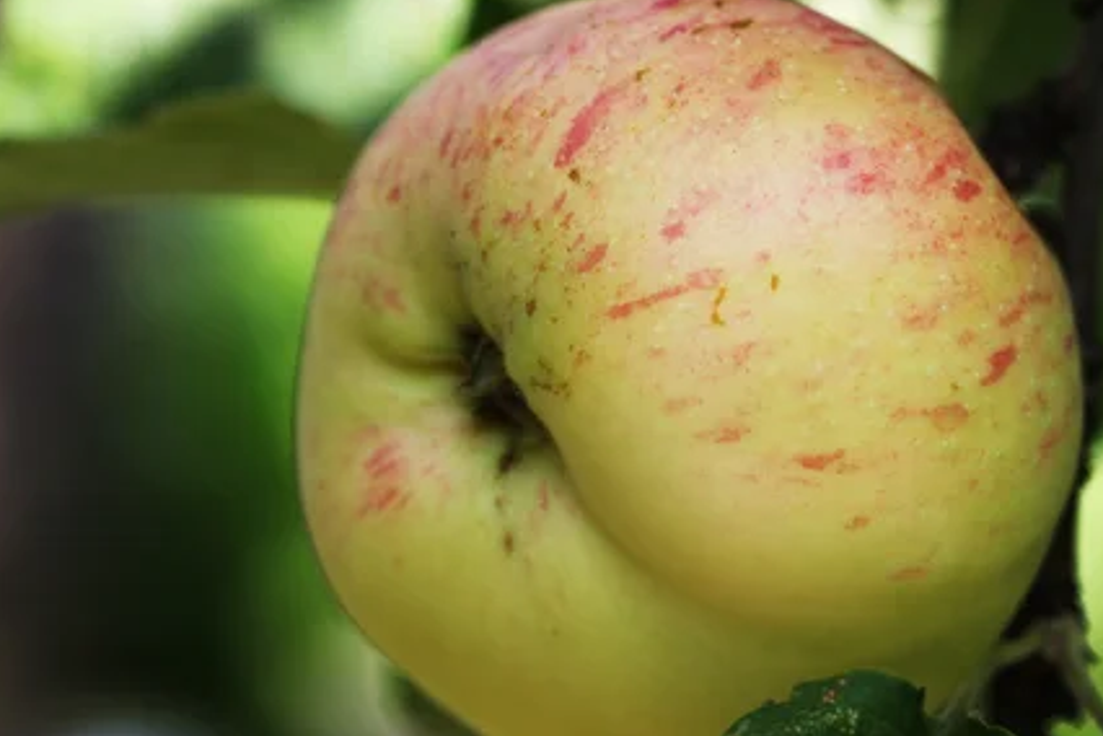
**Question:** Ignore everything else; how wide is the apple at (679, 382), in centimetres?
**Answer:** around 6.9 centimetres

